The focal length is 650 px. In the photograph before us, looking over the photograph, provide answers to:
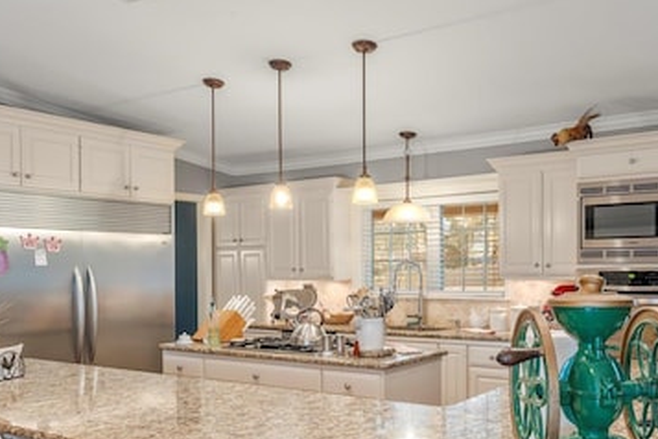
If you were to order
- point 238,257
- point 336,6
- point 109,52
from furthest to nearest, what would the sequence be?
point 238,257 → point 109,52 → point 336,6

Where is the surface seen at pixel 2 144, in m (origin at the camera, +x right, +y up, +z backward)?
(-2.20, 0.49, -4.61)

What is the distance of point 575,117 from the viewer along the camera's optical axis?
5007 millimetres

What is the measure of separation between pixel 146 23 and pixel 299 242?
9.68ft

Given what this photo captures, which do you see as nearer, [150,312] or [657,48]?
[657,48]

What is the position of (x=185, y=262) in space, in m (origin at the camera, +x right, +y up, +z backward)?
(-1.49, -0.47, -6.88)

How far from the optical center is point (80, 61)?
4448 millimetres

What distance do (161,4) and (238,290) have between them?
12.1 feet

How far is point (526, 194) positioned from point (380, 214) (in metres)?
1.60

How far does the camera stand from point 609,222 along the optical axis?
4483 millimetres

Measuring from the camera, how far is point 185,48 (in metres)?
4.09

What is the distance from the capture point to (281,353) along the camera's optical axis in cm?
398

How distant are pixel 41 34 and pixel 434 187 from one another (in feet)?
11.0

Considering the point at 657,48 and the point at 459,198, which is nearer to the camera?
the point at 657,48

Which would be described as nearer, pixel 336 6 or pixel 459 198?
pixel 336 6

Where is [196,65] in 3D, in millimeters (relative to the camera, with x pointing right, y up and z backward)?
(-844, 974, -4360)

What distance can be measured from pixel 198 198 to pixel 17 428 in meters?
4.89

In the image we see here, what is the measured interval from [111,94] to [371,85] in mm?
1977

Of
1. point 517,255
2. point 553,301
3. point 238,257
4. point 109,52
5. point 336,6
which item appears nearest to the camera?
point 553,301

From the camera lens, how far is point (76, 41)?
13.5ft

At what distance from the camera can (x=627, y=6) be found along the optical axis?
321 centimetres

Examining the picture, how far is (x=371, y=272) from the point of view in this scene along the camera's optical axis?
6299mm

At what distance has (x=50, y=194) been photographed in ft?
15.8
